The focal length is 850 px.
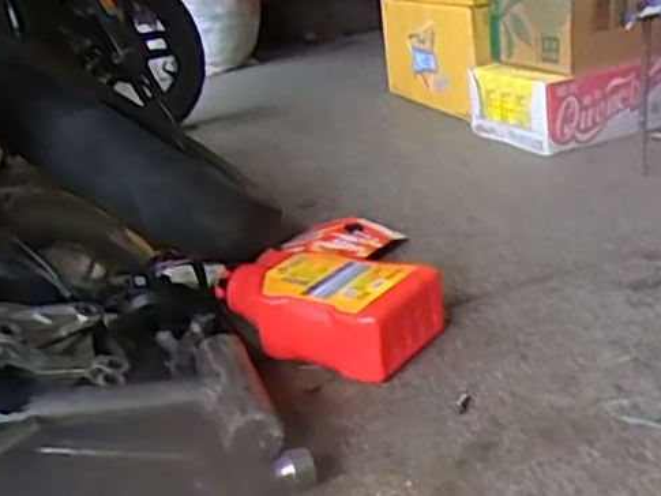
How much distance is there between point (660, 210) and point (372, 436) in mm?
586

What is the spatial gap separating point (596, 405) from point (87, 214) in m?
0.658

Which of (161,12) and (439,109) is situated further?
(161,12)

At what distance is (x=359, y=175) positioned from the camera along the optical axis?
1.335 meters

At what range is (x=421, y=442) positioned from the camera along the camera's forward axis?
65.0 cm

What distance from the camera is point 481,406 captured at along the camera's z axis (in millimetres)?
682

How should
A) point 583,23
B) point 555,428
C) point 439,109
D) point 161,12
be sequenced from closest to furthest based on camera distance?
point 555,428
point 583,23
point 439,109
point 161,12

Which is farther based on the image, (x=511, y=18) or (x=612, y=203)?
(x=511, y=18)

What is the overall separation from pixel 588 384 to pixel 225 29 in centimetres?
223.1

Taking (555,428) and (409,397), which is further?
(409,397)

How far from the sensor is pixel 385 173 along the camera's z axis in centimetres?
132.9

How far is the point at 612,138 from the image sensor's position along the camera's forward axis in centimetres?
138.1

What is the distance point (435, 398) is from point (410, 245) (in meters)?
0.376

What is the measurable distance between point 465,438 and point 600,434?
10.0 centimetres

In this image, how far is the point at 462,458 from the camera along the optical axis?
0.627 m

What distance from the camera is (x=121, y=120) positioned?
84.5 centimetres

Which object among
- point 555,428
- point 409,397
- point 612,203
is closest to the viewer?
point 555,428

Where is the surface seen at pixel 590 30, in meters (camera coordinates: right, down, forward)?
(0.422, -0.353, 1.371)

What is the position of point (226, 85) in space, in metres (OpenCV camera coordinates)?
(-0.318, -0.501, 2.645)

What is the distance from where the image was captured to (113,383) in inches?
27.56

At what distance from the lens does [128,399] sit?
0.674m

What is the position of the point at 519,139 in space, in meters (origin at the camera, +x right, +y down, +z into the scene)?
(0.325, -0.186, 1.457)

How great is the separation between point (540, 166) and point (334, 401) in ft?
2.400
